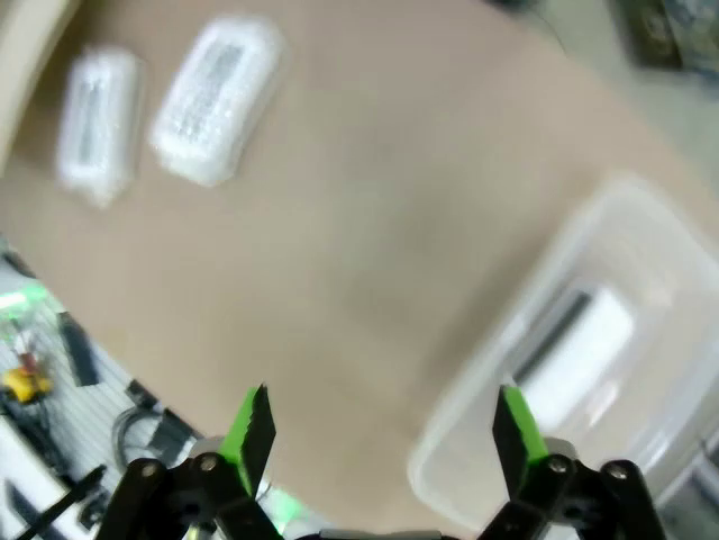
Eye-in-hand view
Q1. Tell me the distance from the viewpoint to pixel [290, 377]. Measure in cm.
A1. 43.6 cm

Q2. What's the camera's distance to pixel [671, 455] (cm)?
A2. 40.4 cm

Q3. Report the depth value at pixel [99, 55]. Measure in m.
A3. 0.390 m

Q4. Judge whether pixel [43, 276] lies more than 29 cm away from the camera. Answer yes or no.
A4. yes

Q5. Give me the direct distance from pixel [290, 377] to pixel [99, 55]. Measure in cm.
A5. 47.6 cm

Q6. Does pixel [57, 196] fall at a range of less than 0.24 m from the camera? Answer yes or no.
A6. no

